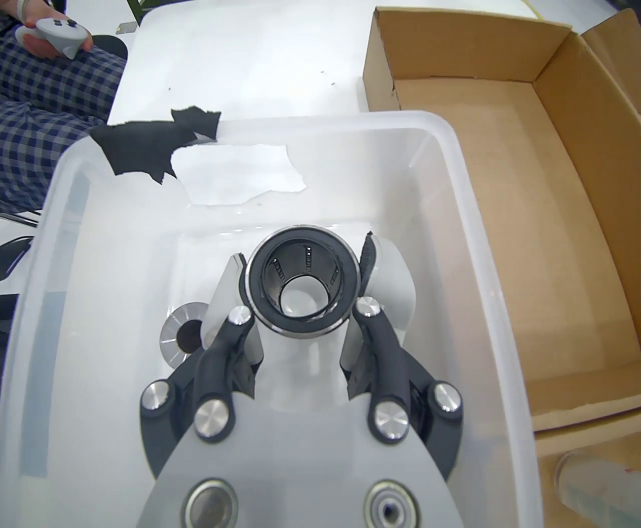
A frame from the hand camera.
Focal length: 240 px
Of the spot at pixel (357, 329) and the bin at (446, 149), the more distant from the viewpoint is the bin at (446, 149).
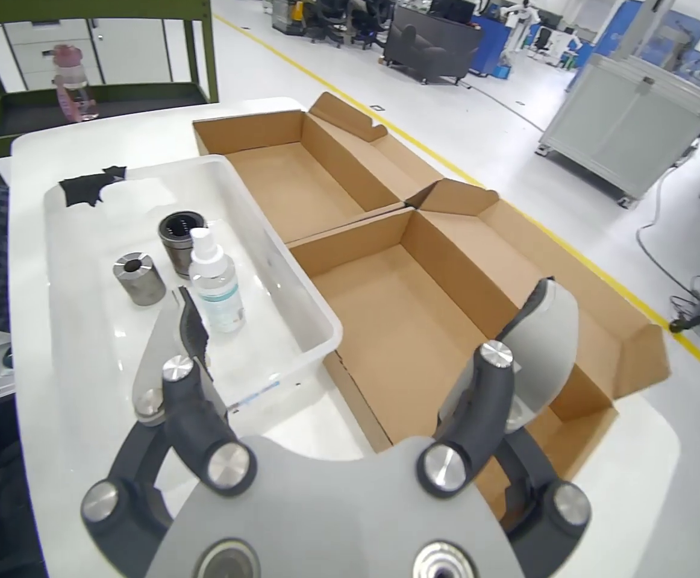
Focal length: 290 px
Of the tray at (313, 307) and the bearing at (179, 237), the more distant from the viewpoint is the bearing.
